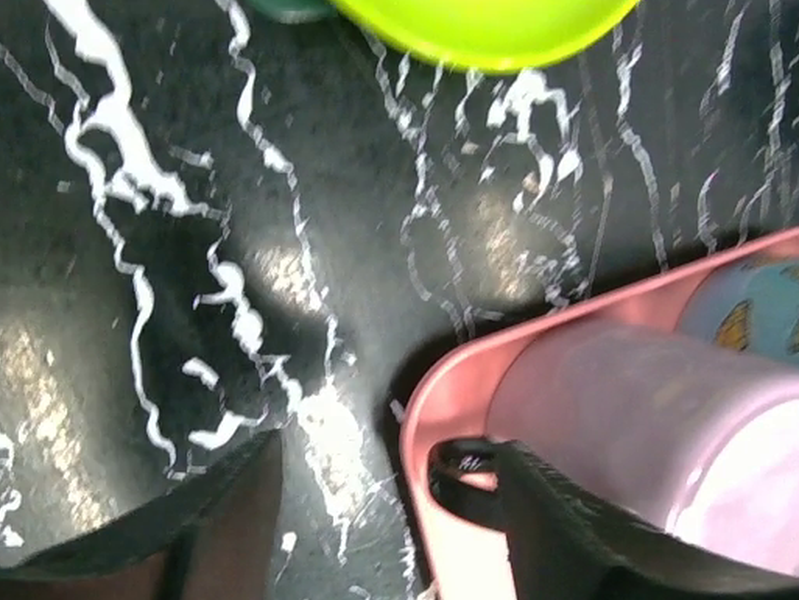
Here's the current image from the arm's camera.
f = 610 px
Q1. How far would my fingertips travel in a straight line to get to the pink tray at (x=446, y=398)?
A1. Approx. 7.1 cm.

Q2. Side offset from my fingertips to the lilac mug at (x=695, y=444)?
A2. Right by 7.8 cm.

